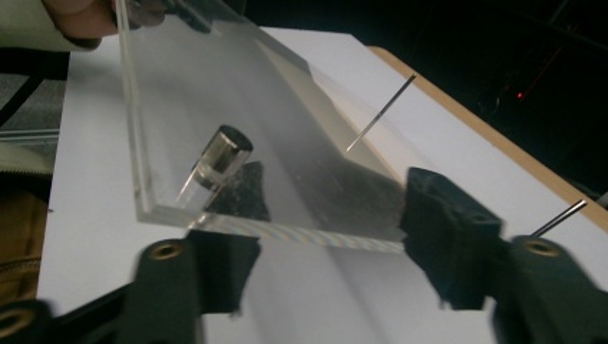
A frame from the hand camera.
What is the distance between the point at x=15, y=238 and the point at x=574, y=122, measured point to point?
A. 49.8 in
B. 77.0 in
B.

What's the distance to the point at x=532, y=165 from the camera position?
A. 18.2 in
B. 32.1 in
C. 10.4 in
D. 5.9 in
A.

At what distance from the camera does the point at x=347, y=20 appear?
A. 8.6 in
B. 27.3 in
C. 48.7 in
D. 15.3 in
C.

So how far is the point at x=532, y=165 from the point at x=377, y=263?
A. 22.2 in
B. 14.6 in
B.

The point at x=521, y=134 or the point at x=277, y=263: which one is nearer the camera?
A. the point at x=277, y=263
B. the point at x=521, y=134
A.

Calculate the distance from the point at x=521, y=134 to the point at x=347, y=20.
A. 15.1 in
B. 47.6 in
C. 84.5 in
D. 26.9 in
B.

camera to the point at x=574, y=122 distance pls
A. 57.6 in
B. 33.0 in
A.

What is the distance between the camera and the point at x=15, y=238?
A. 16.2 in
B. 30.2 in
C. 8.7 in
C.

